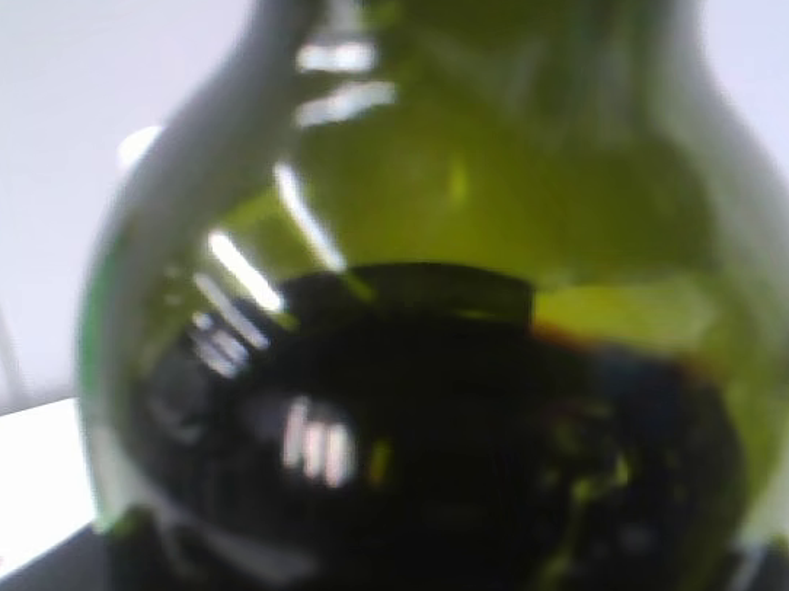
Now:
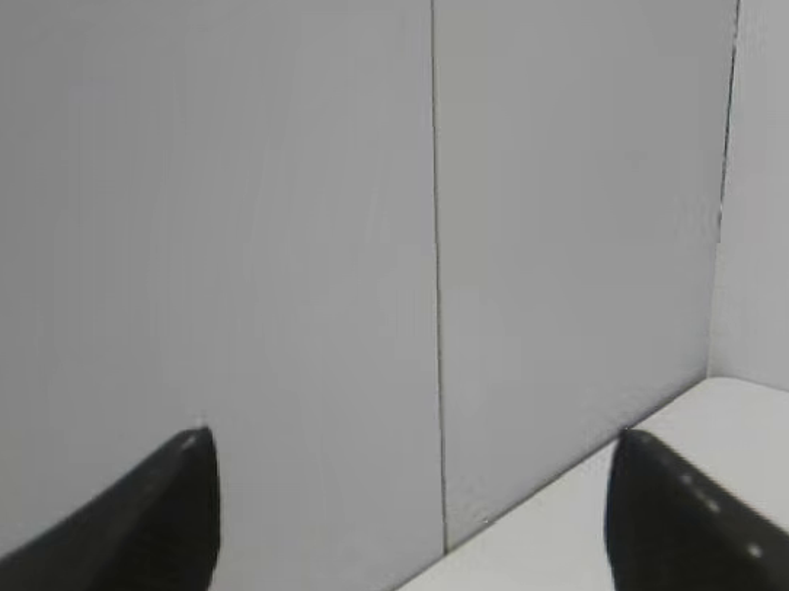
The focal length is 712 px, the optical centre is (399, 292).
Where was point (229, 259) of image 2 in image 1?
out of view
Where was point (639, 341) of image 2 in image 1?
out of view
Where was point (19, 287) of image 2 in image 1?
out of view
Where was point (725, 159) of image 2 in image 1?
out of view
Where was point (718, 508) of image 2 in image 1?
on the gripper
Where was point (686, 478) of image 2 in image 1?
on the gripper
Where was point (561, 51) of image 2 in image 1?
out of view
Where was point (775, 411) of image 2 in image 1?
out of view
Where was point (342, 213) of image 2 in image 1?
out of view
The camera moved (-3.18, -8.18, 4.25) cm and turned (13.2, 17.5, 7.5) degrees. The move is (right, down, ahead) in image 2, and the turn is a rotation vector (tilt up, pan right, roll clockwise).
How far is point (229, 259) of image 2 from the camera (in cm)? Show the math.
Same point in image 1: out of view, so can't triangulate
Depth ≈ 34.2 cm
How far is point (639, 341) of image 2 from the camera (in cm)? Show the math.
Same point in image 1: out of view, so can't triangulate
Depth ≈ 64.8 cm
